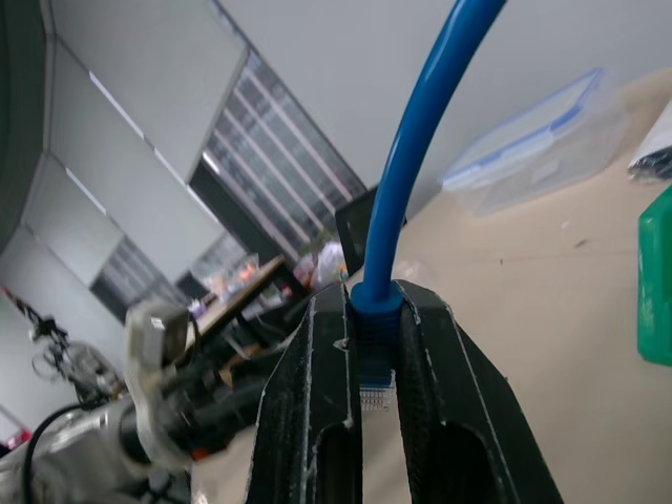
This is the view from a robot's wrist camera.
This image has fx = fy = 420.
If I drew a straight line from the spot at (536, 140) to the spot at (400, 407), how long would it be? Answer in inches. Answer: 16.1 inches
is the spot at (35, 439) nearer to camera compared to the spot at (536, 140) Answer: Yes
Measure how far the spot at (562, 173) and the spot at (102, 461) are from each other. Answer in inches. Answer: Around 18.7 inches.
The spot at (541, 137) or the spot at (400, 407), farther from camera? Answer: It's the spot at (541, 137).
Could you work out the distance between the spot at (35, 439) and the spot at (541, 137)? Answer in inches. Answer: Around 19.5 inches.
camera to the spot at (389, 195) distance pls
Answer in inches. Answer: 2.8 inches.
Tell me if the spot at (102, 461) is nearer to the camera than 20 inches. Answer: Yes
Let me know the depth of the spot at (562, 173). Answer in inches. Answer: Estimated at 16.8 inches.
